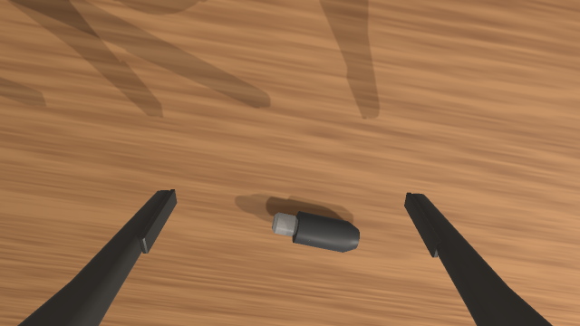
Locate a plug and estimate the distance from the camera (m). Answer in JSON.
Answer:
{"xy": [317, 231], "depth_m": 0.188}

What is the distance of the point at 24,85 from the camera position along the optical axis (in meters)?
0.17

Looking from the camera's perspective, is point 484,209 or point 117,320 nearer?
point 484,209

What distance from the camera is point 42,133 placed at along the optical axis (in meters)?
0.18

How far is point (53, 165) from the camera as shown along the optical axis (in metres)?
0.19

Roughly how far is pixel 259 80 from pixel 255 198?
2.82 inches

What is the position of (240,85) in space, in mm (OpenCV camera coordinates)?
(-26, -40, 169)

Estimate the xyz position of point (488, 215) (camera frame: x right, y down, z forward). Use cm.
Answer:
(12.4, 3.2, 20.3)

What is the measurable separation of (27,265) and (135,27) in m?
0.18

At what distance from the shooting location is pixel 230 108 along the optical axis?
17.4 cm

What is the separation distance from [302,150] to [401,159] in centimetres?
5.7

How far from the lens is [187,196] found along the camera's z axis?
19.8 cm

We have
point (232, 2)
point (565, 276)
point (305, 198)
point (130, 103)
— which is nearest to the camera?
point (232, 2)

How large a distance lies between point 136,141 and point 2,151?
3.07 inches

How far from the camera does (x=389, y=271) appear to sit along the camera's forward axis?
0.22 metres

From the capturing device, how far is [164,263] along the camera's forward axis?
222mm

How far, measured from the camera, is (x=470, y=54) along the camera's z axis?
0.16 metres

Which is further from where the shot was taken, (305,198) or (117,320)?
(117,320)
